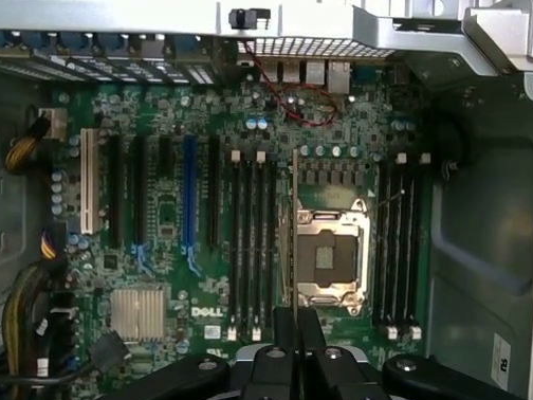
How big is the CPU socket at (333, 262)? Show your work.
Real span ≈ 8.3 cm
Opposite edges: (333, 210), (333, 305)
Apparent span = 305 - 210 = 95 px
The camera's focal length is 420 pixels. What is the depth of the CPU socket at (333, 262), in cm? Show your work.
Depth = focal length × real span / apparent span = 420 × 8.3 / 95 = 36.7 cm
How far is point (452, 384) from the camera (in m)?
0.09
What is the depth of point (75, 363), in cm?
35.3
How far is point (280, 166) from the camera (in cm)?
35.5
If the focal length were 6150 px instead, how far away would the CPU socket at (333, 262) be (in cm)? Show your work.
Depth = focal length × real span / apparent span = 6150 × 8.3 / 95 = 537.3 cm
